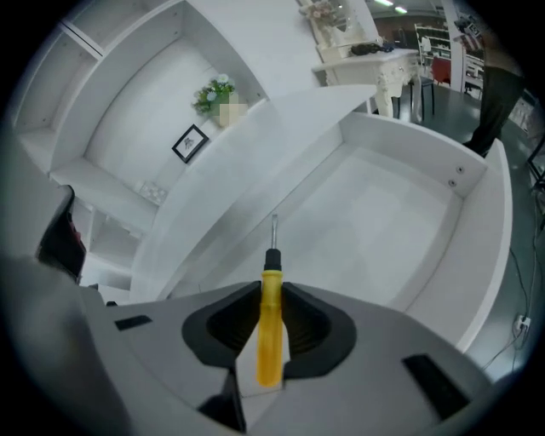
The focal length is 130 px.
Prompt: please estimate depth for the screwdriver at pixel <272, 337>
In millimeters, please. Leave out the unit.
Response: 85

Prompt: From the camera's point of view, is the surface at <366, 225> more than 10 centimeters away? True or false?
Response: True

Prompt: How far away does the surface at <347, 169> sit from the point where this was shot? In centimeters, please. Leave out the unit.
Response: 23.4

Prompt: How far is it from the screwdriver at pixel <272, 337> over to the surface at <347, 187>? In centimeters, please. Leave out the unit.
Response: 24.9

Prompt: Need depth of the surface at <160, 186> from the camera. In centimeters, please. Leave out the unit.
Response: 50.6

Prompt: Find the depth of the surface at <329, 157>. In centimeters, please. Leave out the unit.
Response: 27.4

